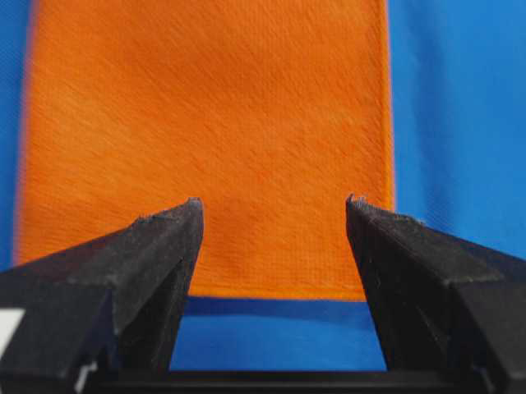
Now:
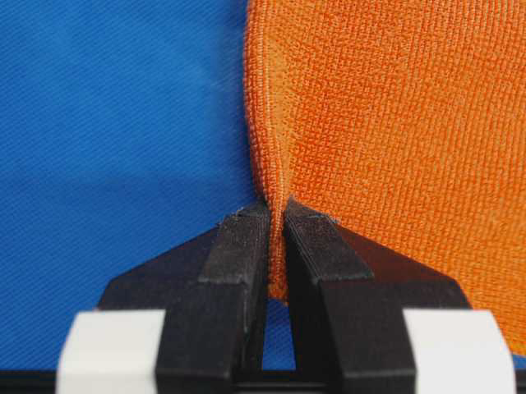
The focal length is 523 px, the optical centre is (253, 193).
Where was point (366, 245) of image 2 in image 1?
on the gripper
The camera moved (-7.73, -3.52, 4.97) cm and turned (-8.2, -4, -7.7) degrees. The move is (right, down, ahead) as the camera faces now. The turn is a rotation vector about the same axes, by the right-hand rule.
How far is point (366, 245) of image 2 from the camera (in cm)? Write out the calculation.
Match in image 1: it moves with the camera, so can't triangulate
Estimated depth ≈ 9.8 cm
